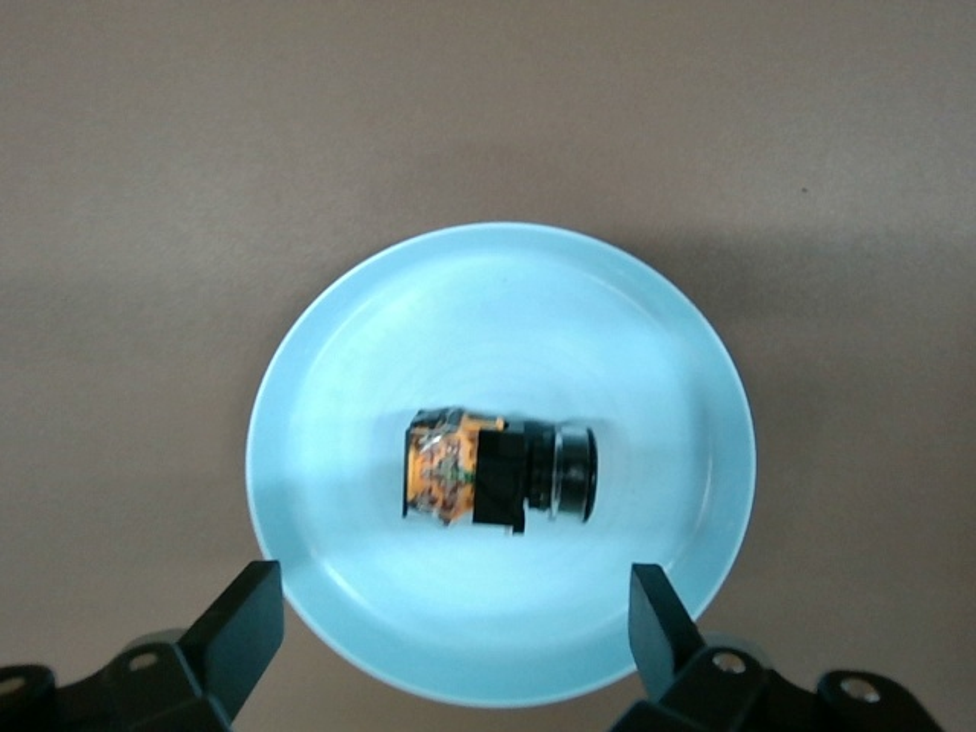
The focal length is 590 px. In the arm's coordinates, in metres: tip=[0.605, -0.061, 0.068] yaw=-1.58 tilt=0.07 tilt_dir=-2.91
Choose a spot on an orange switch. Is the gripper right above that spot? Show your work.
Orange switch: at (496, 475)
Spot straight below the gripper: (461, 531)
Gap right in the image ≈ 0.013 m
Gap up in the image ≈ 0.021 m
Image right, in the arm's axes = (cos(yaw), sin(yaw)) = (cos(-1.58), sin(-1.58)) = (-0.009, -1.000)
Image up, in the arm's axes = (-sin(yaw), cos(yaw)) = (1.000, -0.009)
Move = gap right * image right + gap up * image up = 0.013 * (-0.009, -1.000) + 0.021 * (1.000, -0.009) = (0.021, -0.013) m
Goal = tip + move = (0.605, -0.061) + (0.021, -0.013) = (0.626, -0.074) m
Length of the move = sqrt(0.021^2 + (-0.013)^2) = 0.025 m
Lined up (within 0.02 m)? 0.025 >= 0.02, so no
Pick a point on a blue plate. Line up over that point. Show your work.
Blue plate: at (610, 321)
Spot straight below the gripper: (461, 531)
Gap right in the image ≈ 0.056 m
Gap up in the image ≈ 0.072 m
Image right, in the arm's axes = (cos(yaw), sin(yaw)) = (cos(-1.58), sin(-1.58)) = (-0.009, -1.000)
Image up, in the arm's axes = (-sin(yaw), cos(yaw)) = (1.000, -0.009)
Move = gap right * image right + gap up * image up = 0.056 * (-0.009, -1.000) + 0.072 * (1.000, -0.009) = (0.071, -0.057) m
Goal = tip + move = (0.605, -0.061) + (0.071, -0.057) = (0.676, -0.118) m
Length of the move = sqrt(0.071^2 + (-0.057)^2) = 0.091 m
Lined up already (within 0.02 m)? 0.091 >= 0.02, so no
